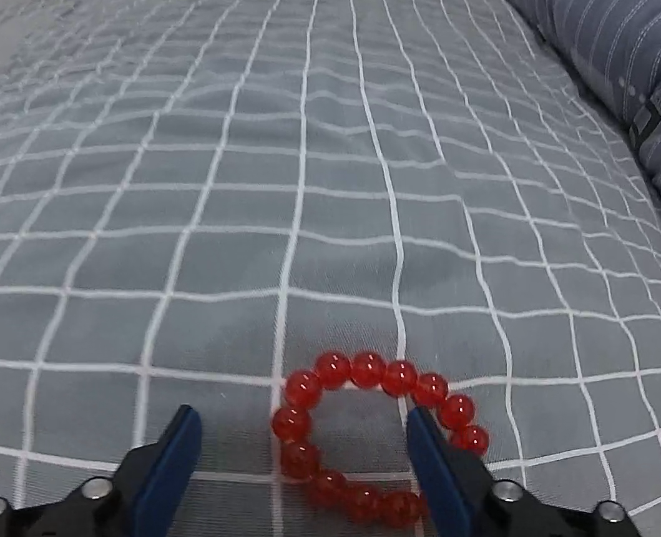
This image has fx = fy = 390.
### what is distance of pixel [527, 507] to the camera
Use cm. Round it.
6 centimetres

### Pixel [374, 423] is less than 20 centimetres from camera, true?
yes

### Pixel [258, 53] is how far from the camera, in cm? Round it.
31 centimetres

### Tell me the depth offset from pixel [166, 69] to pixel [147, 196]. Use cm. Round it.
-9 centimetres

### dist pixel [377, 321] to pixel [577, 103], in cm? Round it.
46 centimetres

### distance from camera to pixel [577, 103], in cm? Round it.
40 centimetres

